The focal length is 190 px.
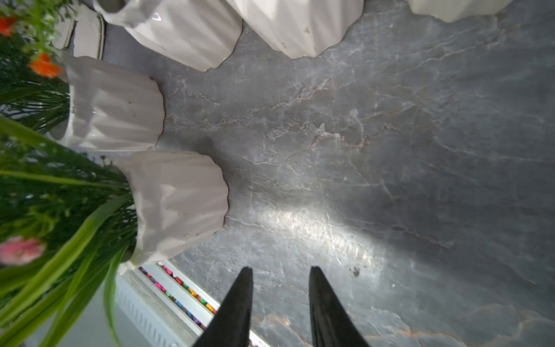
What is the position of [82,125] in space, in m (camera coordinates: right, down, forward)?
(-0.181, -0.037, 0.179)

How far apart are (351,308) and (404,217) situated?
7.9 centimetres

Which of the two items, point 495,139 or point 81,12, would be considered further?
point 81,12

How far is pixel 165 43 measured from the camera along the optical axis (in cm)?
15.1

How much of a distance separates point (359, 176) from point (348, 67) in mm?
76

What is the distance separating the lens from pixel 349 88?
145 mm

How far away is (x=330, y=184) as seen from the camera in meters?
0.155

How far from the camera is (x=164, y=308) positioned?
0.260 meters

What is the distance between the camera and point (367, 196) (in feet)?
0.472

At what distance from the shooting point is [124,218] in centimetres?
13.6

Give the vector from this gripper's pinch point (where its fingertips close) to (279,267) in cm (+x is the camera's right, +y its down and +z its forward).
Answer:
(0.0, 3.4, 8.4)

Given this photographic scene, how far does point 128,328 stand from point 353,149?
40.9 cm

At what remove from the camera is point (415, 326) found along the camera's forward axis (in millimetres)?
135

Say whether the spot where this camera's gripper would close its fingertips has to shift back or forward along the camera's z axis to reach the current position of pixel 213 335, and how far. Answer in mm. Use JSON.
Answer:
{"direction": "back", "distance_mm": 38}

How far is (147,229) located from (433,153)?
196mm

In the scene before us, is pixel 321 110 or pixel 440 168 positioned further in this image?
pixel 321 110

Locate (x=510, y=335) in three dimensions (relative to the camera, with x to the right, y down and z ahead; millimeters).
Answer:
(136, 92, 115)

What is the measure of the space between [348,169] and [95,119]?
0.234 m

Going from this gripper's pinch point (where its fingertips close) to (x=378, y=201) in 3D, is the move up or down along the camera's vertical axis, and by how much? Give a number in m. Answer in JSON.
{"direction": "up", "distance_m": 0.029}

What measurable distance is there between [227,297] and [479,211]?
14.9cm

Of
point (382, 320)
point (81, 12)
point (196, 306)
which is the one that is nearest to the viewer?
point (382, 320)

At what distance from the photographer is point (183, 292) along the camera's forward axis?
24.3cm

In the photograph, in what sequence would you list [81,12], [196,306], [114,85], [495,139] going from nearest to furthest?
1. [495,139]
2. [114,85]
3. [196,306]
4. [81,12]

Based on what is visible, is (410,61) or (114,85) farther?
(114,85)

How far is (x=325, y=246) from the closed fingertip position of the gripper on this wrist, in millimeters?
75

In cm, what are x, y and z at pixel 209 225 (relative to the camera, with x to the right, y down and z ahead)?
(-6.5, 5.0, 18.1)

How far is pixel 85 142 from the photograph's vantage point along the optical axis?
7.57 inches
